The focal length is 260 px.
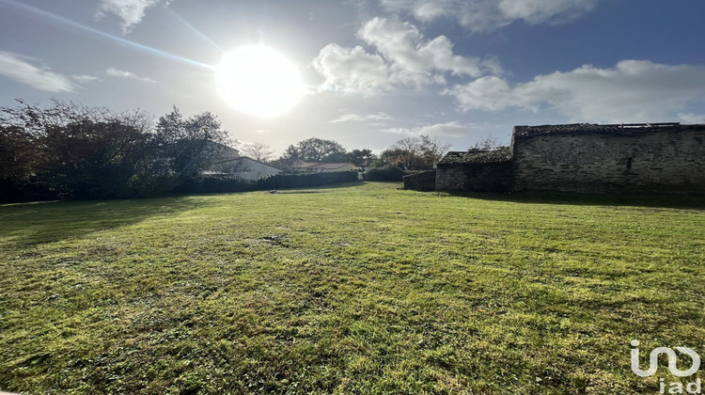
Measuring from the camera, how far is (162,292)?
356cm

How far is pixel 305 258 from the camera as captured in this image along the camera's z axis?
16.1ft

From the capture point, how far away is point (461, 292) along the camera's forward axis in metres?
3.46

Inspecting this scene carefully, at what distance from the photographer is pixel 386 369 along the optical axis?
2189mm

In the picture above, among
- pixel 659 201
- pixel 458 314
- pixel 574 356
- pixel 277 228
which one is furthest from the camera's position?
pixel 659 201

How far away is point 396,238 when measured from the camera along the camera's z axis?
6277mm

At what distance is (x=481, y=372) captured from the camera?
6.97ft

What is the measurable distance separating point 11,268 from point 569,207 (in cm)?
1706

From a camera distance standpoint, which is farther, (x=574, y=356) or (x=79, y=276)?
(x=79, y=276)

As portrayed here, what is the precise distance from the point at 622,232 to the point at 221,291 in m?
9.10

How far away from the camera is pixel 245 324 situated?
9.23ft

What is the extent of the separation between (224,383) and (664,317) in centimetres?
451

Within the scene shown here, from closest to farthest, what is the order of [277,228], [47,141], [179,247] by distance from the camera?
[179,247]
[277,228]
[47,141]

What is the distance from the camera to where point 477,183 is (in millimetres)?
18672

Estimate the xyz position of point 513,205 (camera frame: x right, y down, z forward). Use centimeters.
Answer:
(764, 38, 1224)

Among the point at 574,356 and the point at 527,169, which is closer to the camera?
the point at 574,356

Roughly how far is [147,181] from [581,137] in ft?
101

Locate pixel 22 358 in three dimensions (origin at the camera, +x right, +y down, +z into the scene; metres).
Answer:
(-2.95, 1.44, 2.30)

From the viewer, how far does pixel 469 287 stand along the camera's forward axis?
3.61m

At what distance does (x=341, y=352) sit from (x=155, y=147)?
2716 cm

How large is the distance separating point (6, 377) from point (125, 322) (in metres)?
0.85

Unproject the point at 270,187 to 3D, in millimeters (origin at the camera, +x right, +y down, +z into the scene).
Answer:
(-8872, -1065, 27859)

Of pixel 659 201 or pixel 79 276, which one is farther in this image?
pixel 659 201
